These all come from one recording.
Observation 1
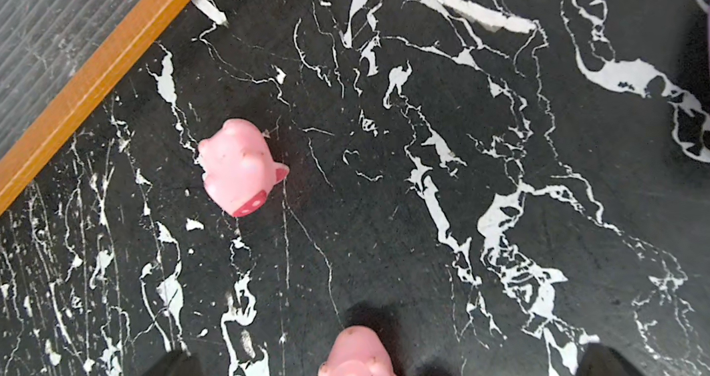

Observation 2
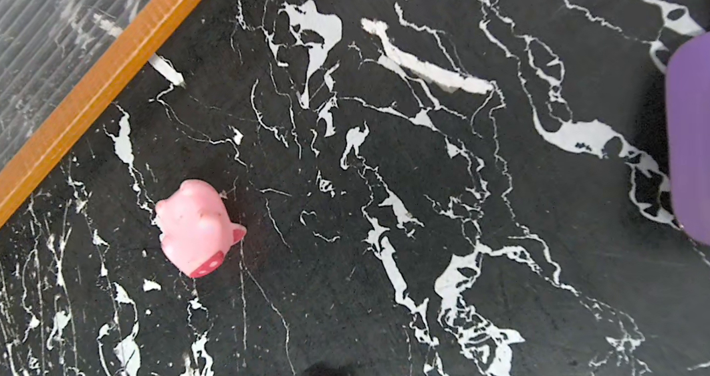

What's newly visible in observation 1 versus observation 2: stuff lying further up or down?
down
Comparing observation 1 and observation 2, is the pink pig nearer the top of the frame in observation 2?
no
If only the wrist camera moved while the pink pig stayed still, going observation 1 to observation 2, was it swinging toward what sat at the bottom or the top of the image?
the top
